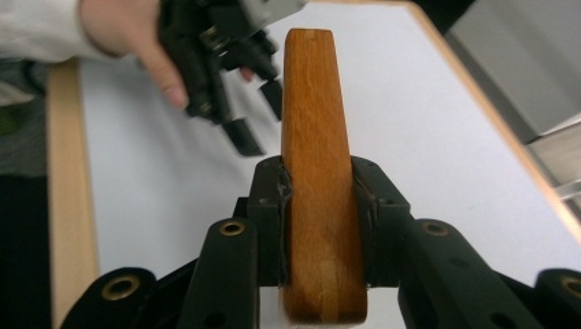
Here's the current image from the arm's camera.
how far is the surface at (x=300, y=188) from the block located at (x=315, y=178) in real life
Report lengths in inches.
Measured in 3D, the distance from the block located at (x=315, y=178) to the surface at (x=300, y=188) is 0.2 in.
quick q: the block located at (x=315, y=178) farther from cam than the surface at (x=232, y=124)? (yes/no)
No.
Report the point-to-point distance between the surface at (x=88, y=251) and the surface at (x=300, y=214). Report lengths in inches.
The segment joining the surface at (x=88, y=251) and the surface at (x=300, y=214) has a length of 8.3 in.
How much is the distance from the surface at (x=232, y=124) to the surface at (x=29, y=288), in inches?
The straight-line distance between the surface at (x=232, y=124) and the surface at (x=29, y=288) is 7.5 in.
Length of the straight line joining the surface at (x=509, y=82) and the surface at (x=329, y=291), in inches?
The estimated distance from the surface at (x=329, y=291) to the surface at (x=509, y=82) is 74.1 in.
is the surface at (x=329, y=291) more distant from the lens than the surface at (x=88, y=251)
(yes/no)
No.
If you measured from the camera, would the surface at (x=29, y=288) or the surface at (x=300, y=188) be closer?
Of the surface at (x=29, y=288) and the surface at (x=300, y=188), the camera is closer to the surface at (x=300, y=188).
